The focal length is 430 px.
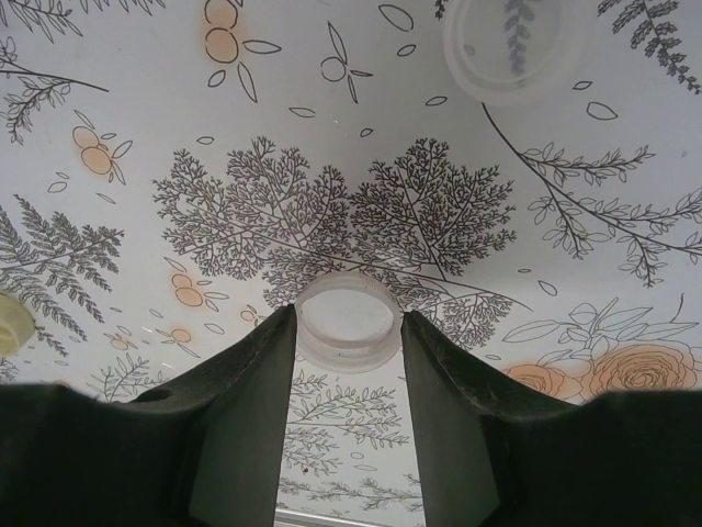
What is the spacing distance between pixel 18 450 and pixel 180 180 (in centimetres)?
12.4

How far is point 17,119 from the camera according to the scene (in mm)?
139

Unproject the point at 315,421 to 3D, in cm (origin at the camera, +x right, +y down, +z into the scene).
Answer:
(-1.8, 7.7, 20.9)

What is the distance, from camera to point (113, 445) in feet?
0.14

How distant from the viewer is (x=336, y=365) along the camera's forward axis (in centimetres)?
17.8

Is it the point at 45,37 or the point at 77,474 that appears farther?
the point at 45,37

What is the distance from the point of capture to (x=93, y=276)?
174 mm

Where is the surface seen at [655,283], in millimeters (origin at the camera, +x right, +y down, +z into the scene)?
(100, 7, 141)

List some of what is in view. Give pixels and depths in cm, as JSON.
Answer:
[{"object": "cap", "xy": [349, 321], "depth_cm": 16.8}]

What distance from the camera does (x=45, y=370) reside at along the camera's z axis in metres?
0.22

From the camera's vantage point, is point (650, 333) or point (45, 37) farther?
point (650, 333)

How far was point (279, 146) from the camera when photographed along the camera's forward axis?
0.13m

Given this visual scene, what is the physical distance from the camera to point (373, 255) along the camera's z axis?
0.15 m

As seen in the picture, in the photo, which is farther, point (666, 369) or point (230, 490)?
point (666, 369)

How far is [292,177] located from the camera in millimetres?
138

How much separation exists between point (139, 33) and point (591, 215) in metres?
0.14

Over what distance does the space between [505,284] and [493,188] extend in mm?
37

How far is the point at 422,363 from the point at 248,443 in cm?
4.4
